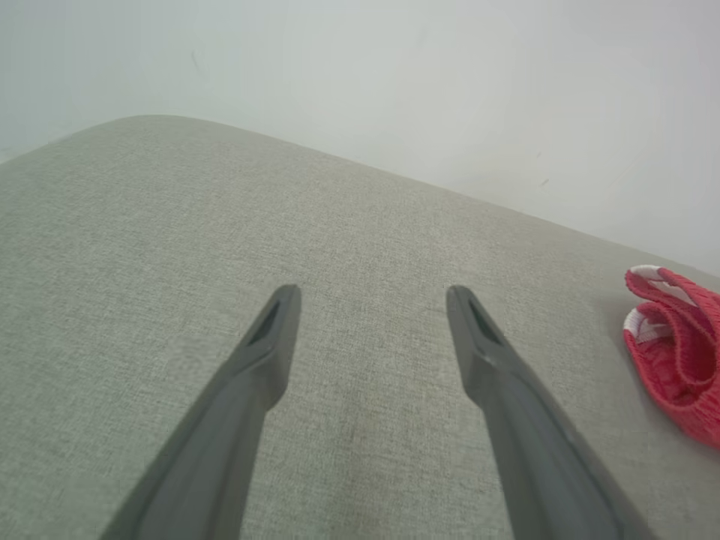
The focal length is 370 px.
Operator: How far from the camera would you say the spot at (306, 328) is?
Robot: Depth: 20.1cm.
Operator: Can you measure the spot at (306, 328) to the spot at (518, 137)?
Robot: Approximately 50.6cm.
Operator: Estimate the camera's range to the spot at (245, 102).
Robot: That's 57.5cm.
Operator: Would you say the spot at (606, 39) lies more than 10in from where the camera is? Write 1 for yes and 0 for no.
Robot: 1
